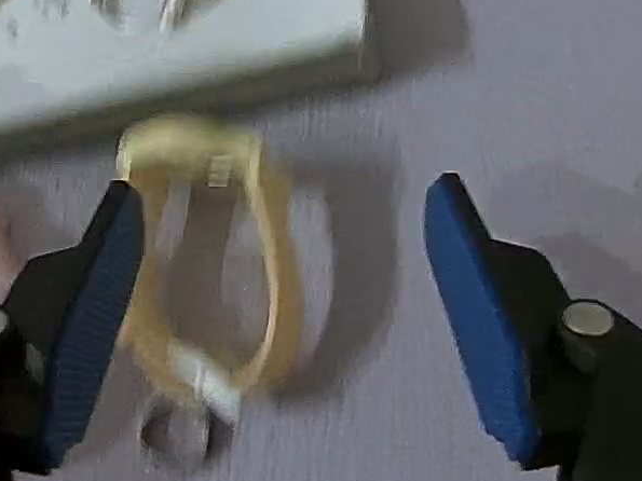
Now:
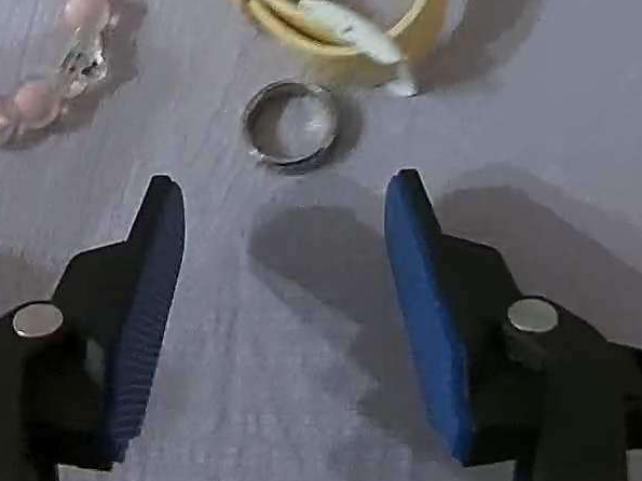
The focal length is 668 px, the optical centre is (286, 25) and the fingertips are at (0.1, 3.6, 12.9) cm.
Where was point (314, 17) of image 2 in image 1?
[178, 368]
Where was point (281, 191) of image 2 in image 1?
out of view
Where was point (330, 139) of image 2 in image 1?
[206, 444]
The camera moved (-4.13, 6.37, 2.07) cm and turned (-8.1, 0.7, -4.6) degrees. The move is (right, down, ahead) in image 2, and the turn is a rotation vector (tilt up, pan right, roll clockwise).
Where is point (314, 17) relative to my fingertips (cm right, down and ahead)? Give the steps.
In image 1: (178, 368)
Lens distortion: too large to triangulate
Depth by eye ≈ 14.2 cm
Right of the camera = (x − centre x) × depth ÷ focal length = (314 − 286) × 14.2 ÷ 668 = 0.6 cm
Down from the camera = (y − centre y) × depth ÷ focal length = (17 − 25) × 14.2 ÷ 668 = -0.2 cm
From the fingertips = (right, down, depth) − fingertips = (0.6, -0.2, 14.2) − (0.1, 3.6, 12.9) = (0.5, -3.8, 1.3) cm
Between the fingers? no
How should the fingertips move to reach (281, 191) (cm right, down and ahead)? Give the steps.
In image 1: out of view, so can't triangulate
Depth by eye ≈ 14.3 cm
Right of the camera = (x − centre x) × depth ÷ focal length = (281 − 286) × 14.3 ÷ 668 = -0.1 cm
Down from the camera = (y − centre y) × depth ÷ focal length = (191 − 25) × 14.3 ÷ 668 = 3.6 cm
From the fingertips = (right, down, depth) − fingertips = (-0.1, 3.6, 14.3) − (0.1, 3.6, 12.9) = (-0.2, 0.0, 1.4) cm
Between the fingers? maybe
